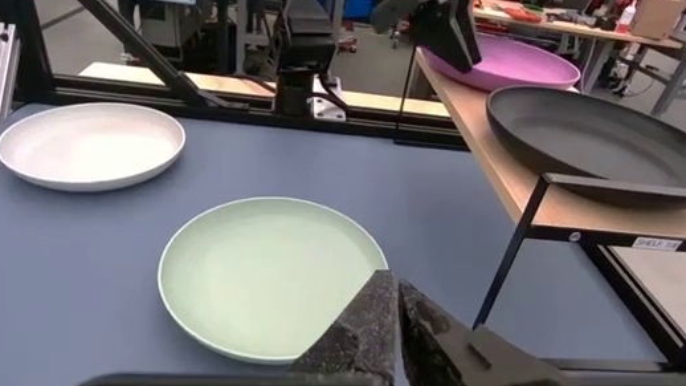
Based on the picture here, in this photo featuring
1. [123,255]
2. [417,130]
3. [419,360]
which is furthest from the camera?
[417,130]

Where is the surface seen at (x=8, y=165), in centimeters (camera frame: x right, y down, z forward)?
(-34.1, -2.8, 43.8)

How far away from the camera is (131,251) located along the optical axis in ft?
1.301

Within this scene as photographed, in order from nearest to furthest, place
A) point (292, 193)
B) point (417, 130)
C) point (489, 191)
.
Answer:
point (292, 193)
point (489, 191)
point (417, 130)

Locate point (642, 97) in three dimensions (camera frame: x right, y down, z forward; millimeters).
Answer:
(2478, -786, 3524)

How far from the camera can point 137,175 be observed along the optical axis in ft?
1.517

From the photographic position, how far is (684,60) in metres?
2.909

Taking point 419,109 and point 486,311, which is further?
point 419,109

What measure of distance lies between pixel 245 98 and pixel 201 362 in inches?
17.97

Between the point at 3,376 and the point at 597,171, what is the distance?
464mm

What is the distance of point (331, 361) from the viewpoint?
6.1 centimetres

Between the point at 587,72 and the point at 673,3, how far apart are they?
0.674 m

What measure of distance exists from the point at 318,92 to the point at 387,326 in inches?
24.69

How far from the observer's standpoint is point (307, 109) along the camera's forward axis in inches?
25.79

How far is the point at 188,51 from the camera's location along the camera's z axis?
2.715 metres

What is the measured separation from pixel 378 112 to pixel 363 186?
0.669 ft

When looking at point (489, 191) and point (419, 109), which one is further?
point (419, 109)

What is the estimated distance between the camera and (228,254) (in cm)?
39.9

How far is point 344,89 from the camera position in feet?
9.595

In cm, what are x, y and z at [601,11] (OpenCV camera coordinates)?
(184.3, -128.9, 306.7)

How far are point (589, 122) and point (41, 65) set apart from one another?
674 mm

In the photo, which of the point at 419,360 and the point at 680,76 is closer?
the point at 419,360

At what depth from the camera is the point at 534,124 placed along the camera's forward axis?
0.403 meters
